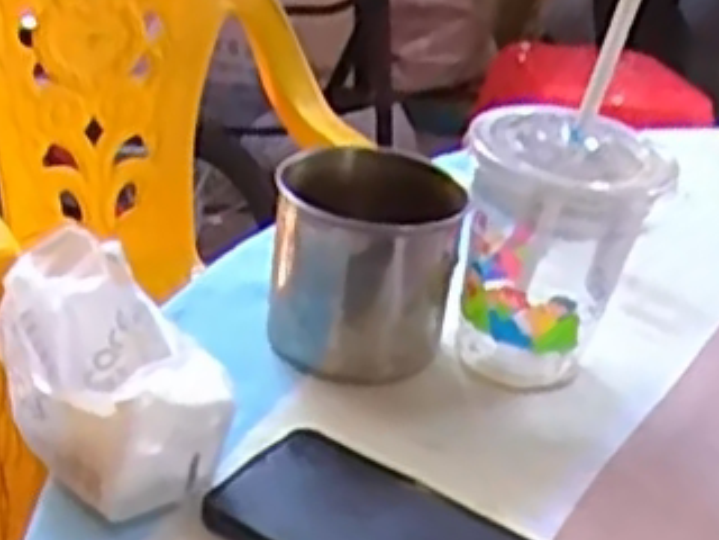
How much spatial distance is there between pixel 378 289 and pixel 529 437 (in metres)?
0.100

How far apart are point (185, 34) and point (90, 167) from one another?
20.6 cm

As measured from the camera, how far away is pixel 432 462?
56.6 cm

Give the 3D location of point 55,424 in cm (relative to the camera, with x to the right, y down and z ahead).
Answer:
(-12.5, 6.3, 50.5)

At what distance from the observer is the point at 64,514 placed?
19.75 inches

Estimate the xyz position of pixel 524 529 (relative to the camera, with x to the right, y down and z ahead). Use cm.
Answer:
(6.9, 11.0, 53.7)

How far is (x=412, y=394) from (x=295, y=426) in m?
0.077

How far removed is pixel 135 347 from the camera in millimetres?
547

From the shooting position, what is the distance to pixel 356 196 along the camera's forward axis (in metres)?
0.661

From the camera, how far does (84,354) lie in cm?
53.8

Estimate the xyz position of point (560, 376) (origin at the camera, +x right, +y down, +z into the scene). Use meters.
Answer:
(0.100, 0.054, 0.641)

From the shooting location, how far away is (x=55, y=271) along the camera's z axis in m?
0.555

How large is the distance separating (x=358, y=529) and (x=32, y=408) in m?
0.146

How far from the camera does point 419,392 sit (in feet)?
2.031

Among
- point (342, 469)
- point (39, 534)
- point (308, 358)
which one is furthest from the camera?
point (308, 358)

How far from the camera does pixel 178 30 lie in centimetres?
152.5

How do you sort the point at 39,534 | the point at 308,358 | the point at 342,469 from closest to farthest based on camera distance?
the point at 39,534 < the point at 342,469 < the point at 308,358

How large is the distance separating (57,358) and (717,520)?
0.968 ft

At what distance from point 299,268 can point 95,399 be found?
156mm

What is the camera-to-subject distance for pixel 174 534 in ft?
1.655

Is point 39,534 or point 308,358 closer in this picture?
point 39,534

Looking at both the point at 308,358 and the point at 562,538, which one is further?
the point at 308,358
